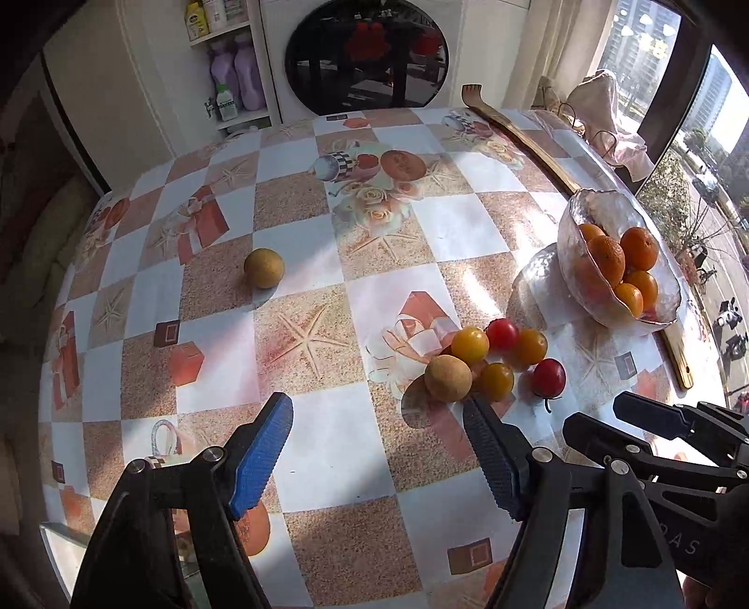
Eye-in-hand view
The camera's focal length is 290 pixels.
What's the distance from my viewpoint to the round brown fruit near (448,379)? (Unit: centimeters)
Roughly 14.1 centimeters.
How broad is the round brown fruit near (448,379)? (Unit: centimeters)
It's about 2.5 centimeters across.
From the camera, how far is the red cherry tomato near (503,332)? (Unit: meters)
I'd say 0.155 meters.
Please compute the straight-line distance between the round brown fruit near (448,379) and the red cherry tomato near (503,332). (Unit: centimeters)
It's about 4.5 centimeters.
